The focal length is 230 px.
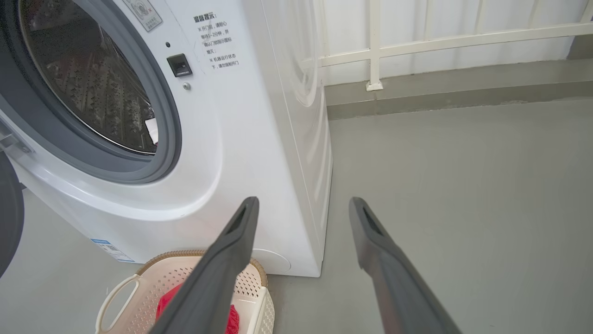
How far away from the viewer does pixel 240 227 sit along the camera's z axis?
8.4 centimetres

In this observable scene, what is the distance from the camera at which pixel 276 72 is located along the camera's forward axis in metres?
0.27

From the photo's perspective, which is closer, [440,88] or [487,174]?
[487,174]

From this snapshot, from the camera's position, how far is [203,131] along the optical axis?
1.004 feet

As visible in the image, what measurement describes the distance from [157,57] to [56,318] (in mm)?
785

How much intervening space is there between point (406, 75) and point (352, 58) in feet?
1.02

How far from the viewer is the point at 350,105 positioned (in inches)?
39.49

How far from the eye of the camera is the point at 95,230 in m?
0.54

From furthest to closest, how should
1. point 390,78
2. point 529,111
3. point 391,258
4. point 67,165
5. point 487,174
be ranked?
1. point 390,78
2. point 529,111
3. point 487,174
4. point 67,165
5. point 391,258

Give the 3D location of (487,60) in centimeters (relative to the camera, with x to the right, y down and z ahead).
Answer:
(89.2, -51.2, 102.3)

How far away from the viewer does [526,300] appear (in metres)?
0.39

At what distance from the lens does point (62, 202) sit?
1.530ft

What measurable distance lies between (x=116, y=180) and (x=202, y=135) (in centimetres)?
23.8

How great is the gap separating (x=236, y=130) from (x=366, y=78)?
3.297 feet

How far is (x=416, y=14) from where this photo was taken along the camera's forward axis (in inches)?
36.58

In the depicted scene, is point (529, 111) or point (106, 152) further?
point (529, 111)

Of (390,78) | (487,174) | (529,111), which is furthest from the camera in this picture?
(390,78)

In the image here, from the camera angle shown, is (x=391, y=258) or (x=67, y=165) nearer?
(x=391, y=258)

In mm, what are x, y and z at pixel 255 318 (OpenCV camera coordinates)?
(-59, 216, 329)

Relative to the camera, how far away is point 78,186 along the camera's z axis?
1.443ft

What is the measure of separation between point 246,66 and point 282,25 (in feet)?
0.35

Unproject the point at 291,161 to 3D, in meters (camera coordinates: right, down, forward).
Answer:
(-0.006, -0.011, 0.312)

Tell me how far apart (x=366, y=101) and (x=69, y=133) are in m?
0.95
